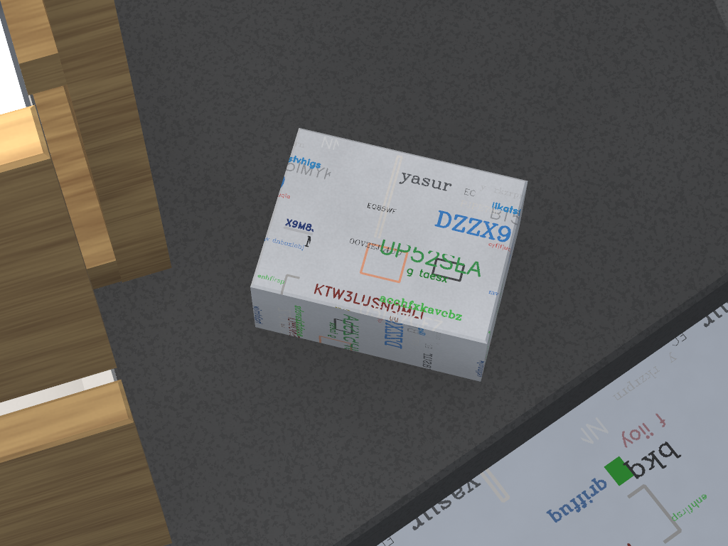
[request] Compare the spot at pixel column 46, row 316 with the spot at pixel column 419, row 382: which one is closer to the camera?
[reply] The spot at pixel column 46, row 316.
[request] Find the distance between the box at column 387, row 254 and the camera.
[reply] About 61.3 centimetres.
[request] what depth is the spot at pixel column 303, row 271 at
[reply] About 61.1 centimetres.
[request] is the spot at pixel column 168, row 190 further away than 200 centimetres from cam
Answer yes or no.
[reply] No.
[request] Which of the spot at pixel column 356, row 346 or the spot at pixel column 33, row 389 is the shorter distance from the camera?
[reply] The spot at pixel column 33, row 389.
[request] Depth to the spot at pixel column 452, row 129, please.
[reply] About 67.0 centimetres.
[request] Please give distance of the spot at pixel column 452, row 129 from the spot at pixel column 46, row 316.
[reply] About 26.5 centimetres.
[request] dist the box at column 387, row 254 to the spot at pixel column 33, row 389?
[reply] About 17.3 centimetres.
